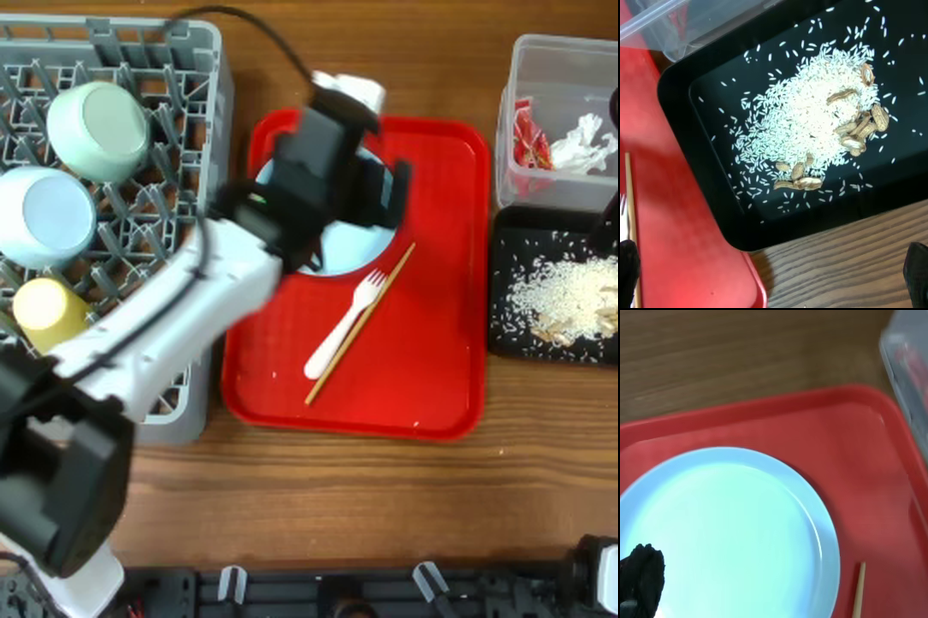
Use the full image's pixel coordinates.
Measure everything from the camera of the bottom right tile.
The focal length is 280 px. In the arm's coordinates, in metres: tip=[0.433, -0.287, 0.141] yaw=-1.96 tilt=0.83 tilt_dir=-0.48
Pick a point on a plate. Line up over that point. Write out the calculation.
Plate: at (714, 533)
Where the gripper would land: (780, 568)
Error right in the picture ≈ -0.055 m
Error up in the picture ≈ 0.026 m
Picture right, in the arm's axes = (cos(yaw), sin(yaw)) = (cos(-1.96), sin(-1.96)) = (-0.379, -0.925)
Picture up, in the arm's axes = (-sin(yaw), cos(yaw)) = (0.925, -0.379)
Move = error right × picture right + error up × picture up = -0.055 × (-0.379, -0.925) + 0.026 × (0.925, -0.379) = (0.045, 0.041) m
Target = tip + move = (0.433, -0.287) + (0.045, 0.041) = (0.478, -0.246) m
Length of the move = √(0.045² + 0.041²) = 0.061 m
Lined up before the move (within 0.02 m)? 0.061 ≥ 0.02, so no
